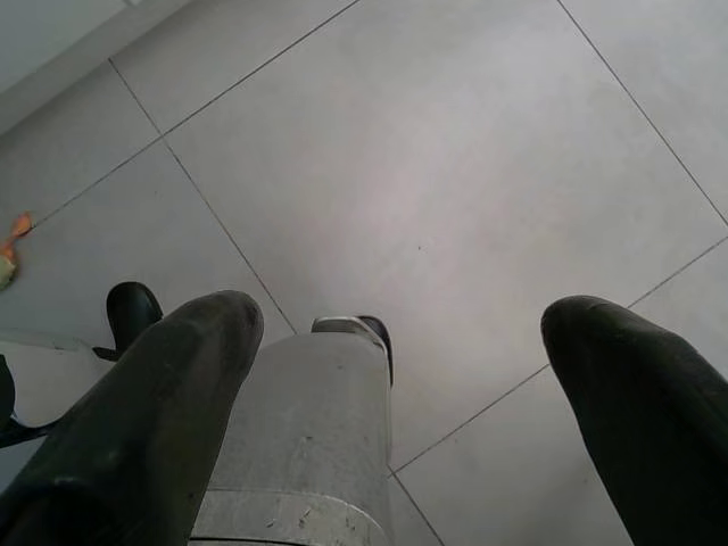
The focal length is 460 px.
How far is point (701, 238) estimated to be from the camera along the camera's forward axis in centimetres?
61.9

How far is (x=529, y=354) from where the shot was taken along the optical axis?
24.43 inches

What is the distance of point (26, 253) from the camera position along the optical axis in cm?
64.3

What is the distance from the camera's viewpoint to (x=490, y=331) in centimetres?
62.2

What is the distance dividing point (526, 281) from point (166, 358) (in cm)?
60.9

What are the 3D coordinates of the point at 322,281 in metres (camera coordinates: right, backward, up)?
(-0.057, -0.629, -0.018)

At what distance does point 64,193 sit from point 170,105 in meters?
0.195

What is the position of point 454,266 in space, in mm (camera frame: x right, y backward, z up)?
(122, -625, 2)

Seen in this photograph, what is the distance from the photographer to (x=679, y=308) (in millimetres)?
619

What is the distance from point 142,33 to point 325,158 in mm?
305

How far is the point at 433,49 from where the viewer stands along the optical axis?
24.83 inches

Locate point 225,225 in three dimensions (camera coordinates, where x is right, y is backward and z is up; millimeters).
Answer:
(-191, -636, 58)

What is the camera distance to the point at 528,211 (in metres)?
0.625

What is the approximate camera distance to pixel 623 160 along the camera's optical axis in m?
0.624

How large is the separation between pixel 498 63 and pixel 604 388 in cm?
64.3

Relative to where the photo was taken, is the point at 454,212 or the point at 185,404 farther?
the point at 454,212

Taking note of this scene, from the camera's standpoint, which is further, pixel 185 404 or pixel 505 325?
pixel 505 325

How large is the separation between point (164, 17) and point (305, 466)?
690mm

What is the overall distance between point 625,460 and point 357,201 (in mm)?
570

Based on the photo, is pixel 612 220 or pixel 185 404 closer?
pixel 185 404

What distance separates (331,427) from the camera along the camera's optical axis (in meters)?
0.147
